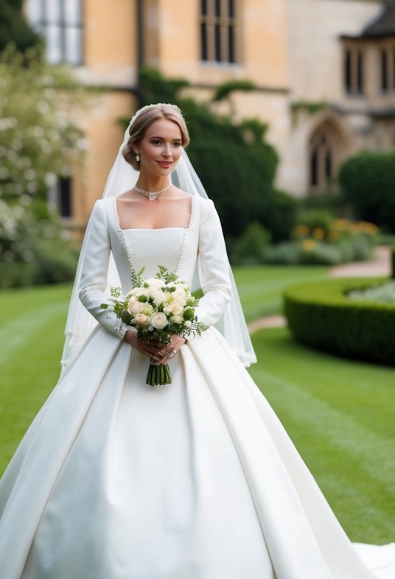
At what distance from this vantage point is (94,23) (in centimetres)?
2336

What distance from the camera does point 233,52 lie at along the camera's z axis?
83.0 ft

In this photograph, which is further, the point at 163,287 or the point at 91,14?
the point at 91,14

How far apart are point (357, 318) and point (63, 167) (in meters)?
10.4

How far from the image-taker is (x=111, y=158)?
2396 cm

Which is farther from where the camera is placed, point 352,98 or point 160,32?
point 352,98

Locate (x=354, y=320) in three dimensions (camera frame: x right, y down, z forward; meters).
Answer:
(1.60, 0.31, 11.21)

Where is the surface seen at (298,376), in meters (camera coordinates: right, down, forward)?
(0.95, 0.81, 10.28)

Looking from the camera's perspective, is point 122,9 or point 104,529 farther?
point 122,9

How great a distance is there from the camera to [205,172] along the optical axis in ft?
77.7

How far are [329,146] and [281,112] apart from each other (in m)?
3.75

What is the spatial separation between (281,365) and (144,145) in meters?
6.54

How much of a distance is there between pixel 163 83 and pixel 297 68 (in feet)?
18.1

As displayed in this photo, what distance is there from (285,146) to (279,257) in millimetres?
5542

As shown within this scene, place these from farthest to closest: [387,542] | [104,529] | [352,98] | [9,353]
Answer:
[352,98]
[9,353]
[387,542]
[104,529]

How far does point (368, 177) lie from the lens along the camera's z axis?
85.0 feet

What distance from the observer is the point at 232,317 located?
4947mm

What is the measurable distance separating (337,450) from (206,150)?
665 inches

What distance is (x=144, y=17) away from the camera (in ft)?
78.3

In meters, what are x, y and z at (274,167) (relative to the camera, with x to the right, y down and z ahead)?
(1.76, -2.79, 24.87)

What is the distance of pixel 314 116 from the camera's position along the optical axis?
28.0 metres

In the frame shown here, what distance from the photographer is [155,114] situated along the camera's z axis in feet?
15.0

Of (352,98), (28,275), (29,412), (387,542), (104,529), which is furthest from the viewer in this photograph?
(352,98)
